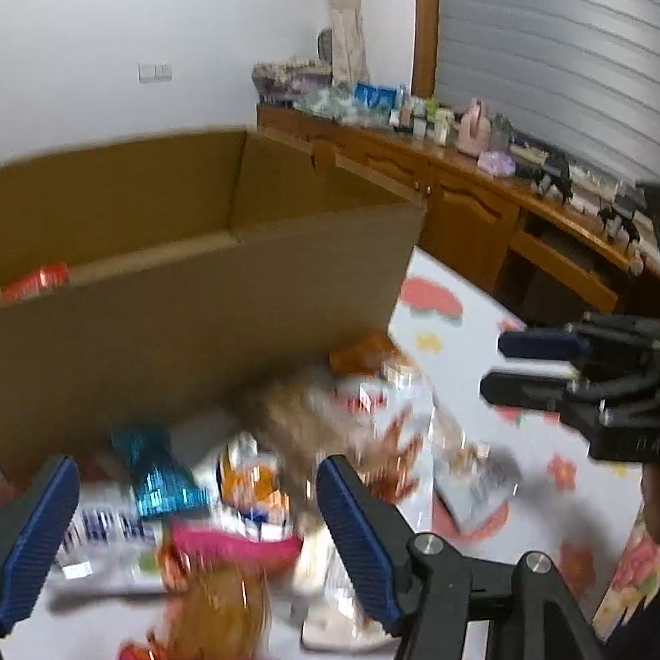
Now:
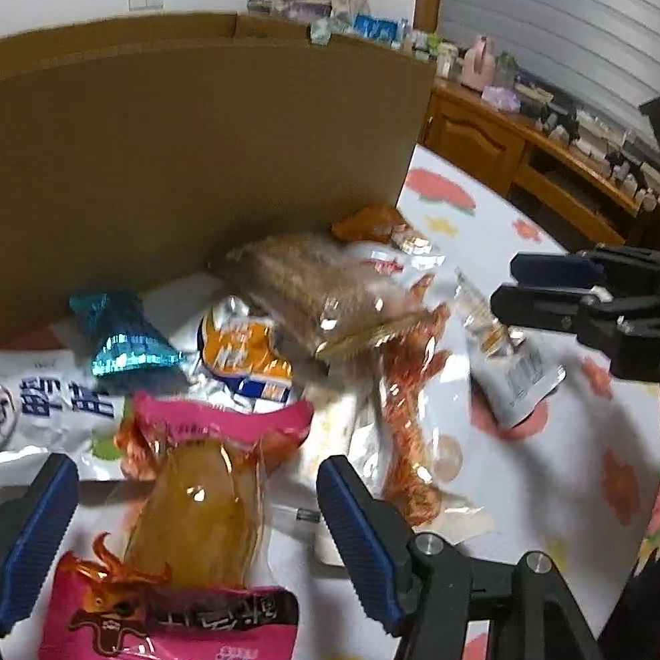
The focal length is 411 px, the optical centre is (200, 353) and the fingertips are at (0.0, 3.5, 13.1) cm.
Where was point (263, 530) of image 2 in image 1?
[265, 625]
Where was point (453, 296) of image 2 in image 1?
[428, 425]
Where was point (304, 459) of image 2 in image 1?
[297, 574]
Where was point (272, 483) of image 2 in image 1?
[273, 591]
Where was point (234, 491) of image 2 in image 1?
[245, 599]
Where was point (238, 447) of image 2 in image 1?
[249, 569]
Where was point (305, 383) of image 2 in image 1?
[299, 512]
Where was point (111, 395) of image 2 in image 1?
[152, 521]
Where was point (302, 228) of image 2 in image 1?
[304, 361]
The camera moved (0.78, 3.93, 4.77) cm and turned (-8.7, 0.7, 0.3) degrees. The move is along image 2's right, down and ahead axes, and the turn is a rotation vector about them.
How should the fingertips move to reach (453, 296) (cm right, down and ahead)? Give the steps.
Match in image 1: (428, 425)
Lens distortion: too large to triangulate
Estimated depth ≈ 18.9 cm
Right of the camera ≈ 13.6 cm
Down from the camera ≈ -3.0 cm
Offset = (right, down, depth) − fingertips = (13.6, -3.0, 18.9) − (0.0, 3.5, 13.1) = (13.6, -6.5, 5.8) cm
Would closing now pinch that exact spot? no
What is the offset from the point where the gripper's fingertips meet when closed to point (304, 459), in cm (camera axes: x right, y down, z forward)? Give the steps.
Match in image 1: (297, 574)
Lens distortion: too large to triangulate
Estimated depth ≈ 13.3 cm
Right of the camera ≈ 3.5 cm
Down from the camera ≈ 3.6 cm
Offset = (right, down, depth) − fingertips = (3.5, 3.6, 13.3) − (0.0, 3.5, 13.1) = (3.5, 0.1, 0.2) cm
Would closing now pinch that exact spot? maybe
